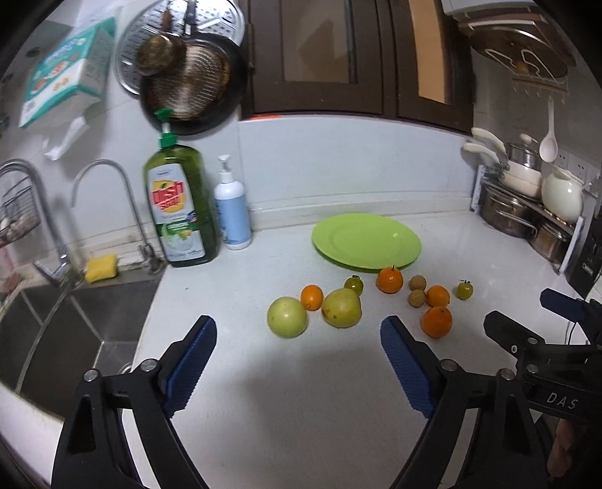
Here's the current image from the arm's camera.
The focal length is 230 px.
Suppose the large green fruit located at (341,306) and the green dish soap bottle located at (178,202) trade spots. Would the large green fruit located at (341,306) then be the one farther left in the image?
yes

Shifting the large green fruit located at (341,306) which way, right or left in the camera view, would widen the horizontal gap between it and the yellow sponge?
right

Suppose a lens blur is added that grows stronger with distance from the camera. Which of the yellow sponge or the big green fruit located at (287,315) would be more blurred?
the yellow sponge

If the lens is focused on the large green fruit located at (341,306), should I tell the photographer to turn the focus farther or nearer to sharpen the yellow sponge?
farther

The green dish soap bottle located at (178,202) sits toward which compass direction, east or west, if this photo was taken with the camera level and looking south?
east

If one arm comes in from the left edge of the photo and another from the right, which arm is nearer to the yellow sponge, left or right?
left

